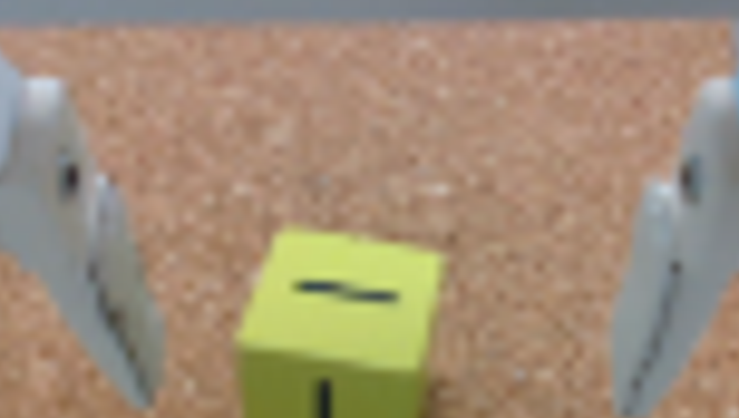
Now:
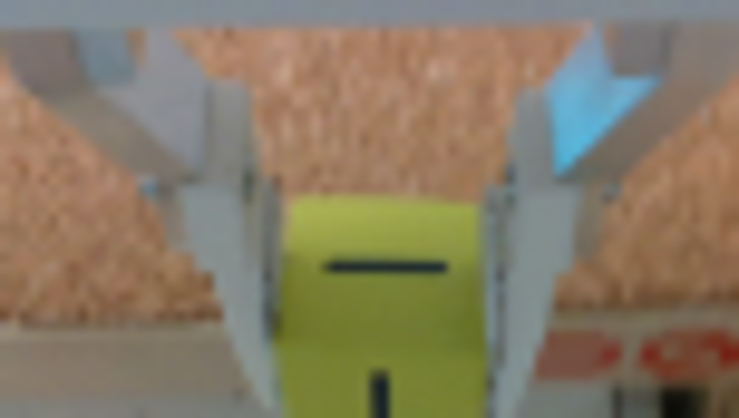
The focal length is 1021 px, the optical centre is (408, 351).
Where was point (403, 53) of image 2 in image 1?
[229, 256]
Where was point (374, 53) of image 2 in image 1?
[199, 249]
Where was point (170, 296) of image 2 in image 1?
out of view
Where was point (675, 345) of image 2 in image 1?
out of view
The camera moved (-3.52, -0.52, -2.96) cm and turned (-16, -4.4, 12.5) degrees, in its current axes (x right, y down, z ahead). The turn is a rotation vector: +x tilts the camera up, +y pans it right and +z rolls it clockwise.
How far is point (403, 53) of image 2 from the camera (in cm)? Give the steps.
In image 1: (229, 256)
Lens distortion: small
Without the rotation = (229, 256) rotated by (16, 4.4, -12.5) degrees = (251, -6)
Disparity in x = 251 − 403 = -152 px
Pixels from centre = 251 − 408 = -157 px
Depth = (focal length × move right − pixels from centre × move ahead) / disparity = (1021 × (-3.52) − (-157) × (-2.96)) / (-152) = (-3593.92 − 464.72) / (-152) = -4058.64 / (-152) = 26.7 cm
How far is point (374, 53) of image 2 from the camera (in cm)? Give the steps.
In image 1: (199, 249)
Lens distortion: small
Without the rotation = (199, 249) rotated by (16, 4.4, -12.5) degrees = (219, -6)
Disparity in x = 219 − 374 = -155 px
Pixels from centre = 219 − 408 = -189 px
Depth = (focal length × move right − pixels from centre × move ahead) / disparity = (1021 × (-3.52) − (-189) × (-2.96)) / (-155) = (-3593.92 − 559.44) / (-155) = -4153.36 / (-155) = 26.8 cm
